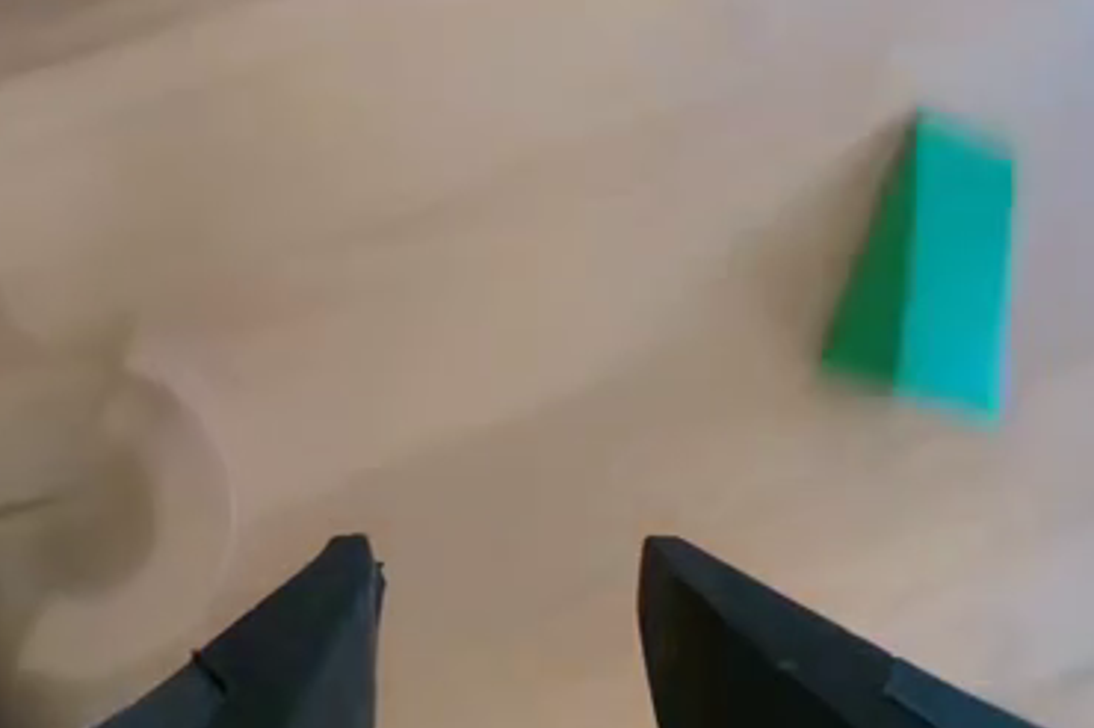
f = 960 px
In the wrist camera image, does the green wedge need to be moved right or left to be at the tan arch block located at column 57, row 480?
=> left
To reach the tan arch block located at column 57, row 480, which vertical direction in the picture must the green wedge travel?
=> down
For grasp planning: is the width of the green wedge less than 0.05 metres? Write 1 for yes and 0 for no.
=> 1
